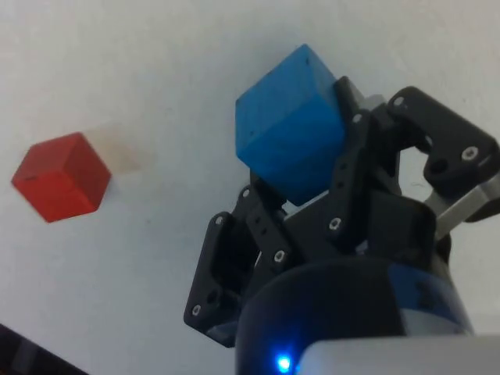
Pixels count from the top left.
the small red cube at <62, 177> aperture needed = 6.9 cm
